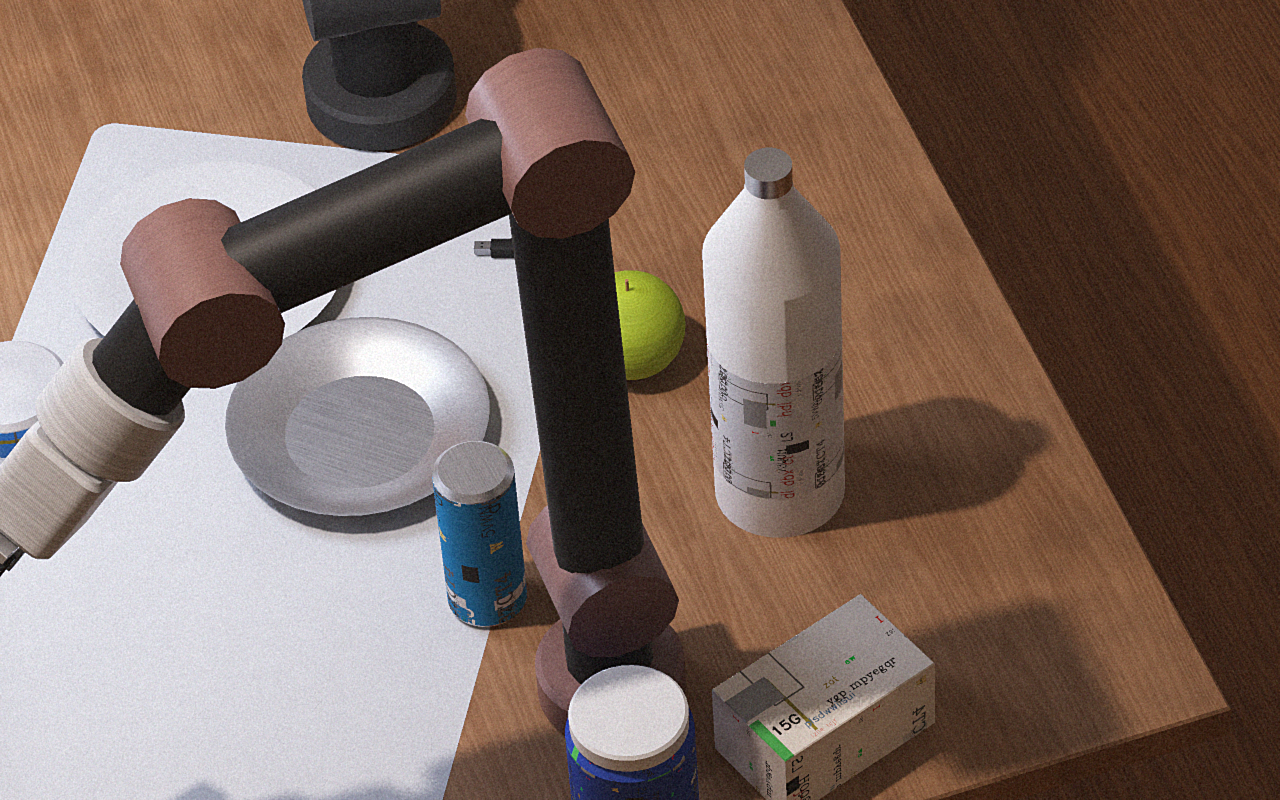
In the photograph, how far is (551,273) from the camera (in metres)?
2.553

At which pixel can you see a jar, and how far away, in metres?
(631, 738), 2.707 metres

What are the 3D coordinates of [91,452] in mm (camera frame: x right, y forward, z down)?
(-311, 2518, 30)

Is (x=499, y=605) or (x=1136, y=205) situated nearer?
(x=499, y=605)

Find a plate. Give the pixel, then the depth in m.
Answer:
(355, 415), 3.058 m

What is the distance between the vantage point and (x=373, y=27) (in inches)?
124.65

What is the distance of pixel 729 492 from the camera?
2.962 meters

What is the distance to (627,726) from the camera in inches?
106.80

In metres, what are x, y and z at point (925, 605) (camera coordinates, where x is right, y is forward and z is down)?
(0.188, 2.929, 0.136)

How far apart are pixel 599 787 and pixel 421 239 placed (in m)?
0.411

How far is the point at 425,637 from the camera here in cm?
293.0

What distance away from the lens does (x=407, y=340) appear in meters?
3.085

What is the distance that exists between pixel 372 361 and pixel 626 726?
47.1 cm

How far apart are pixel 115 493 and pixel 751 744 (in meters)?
0.507

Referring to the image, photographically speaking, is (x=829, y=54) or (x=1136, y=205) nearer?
(x=829, y=54)

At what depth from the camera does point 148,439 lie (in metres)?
2.521

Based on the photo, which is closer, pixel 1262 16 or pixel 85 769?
pixel 85 769

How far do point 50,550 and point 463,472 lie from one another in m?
0.380

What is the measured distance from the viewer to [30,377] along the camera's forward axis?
305.4 centimetres
